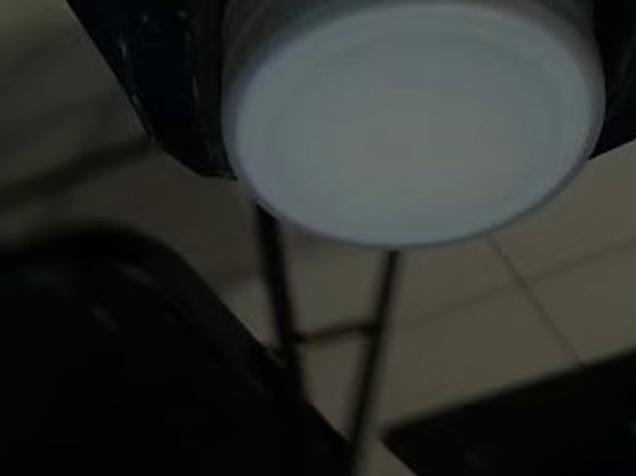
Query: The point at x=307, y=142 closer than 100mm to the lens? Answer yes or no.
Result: yes
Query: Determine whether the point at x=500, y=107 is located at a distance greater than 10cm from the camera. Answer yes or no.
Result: no
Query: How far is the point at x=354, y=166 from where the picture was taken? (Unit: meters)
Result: About 0.088m from the camera.
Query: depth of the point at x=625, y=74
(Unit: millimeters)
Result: It's 86mm away.
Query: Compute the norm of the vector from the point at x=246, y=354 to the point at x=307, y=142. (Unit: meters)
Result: 0.702m or so.
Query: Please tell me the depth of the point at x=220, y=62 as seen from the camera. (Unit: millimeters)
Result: Looks like 82mm.
